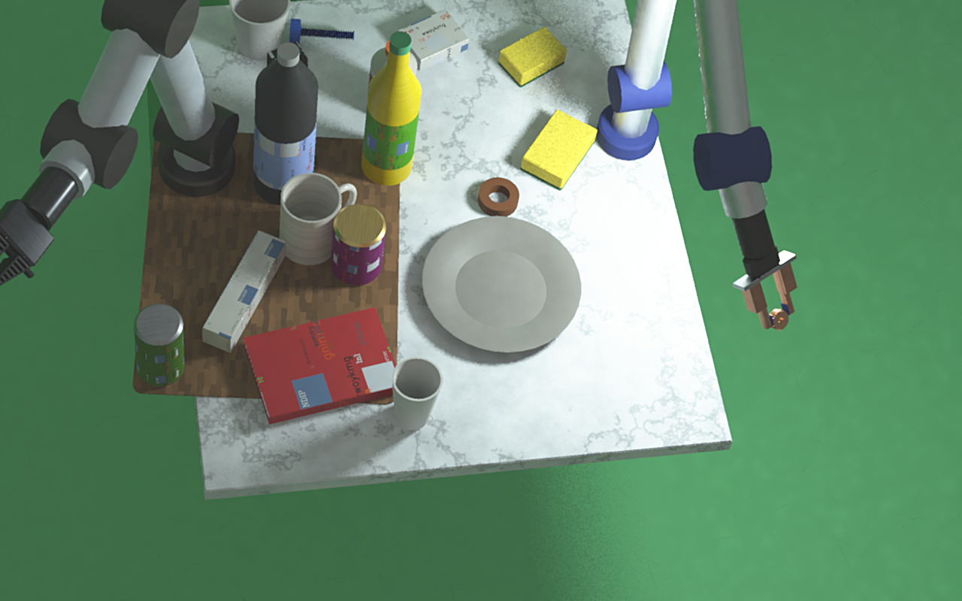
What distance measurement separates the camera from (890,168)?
14.153ft

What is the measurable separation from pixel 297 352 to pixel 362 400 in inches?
4.47

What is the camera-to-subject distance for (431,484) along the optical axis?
384.7 cm

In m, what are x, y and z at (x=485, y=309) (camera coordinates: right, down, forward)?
(0.006, 0.014, 3.173)

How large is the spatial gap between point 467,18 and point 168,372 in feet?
2.653

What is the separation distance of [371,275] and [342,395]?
202 millimetres

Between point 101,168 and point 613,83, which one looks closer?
point 101,168

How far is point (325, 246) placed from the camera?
3.155m

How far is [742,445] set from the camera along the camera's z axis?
155.58 inches

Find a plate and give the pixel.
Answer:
[501,284]

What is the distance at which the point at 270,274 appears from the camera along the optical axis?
10.304 ft

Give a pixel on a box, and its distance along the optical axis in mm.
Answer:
[436, 39], 3395 mm

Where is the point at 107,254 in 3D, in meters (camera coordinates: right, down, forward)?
(-0.685, -0.085, 4.028)

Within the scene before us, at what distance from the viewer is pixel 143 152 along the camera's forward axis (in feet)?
13.630

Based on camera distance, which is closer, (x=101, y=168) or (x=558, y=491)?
(x=101, y=168)

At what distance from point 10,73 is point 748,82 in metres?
1.449

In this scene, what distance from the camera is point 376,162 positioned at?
3.228 meters

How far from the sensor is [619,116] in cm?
329.4

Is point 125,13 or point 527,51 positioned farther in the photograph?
point 527,51
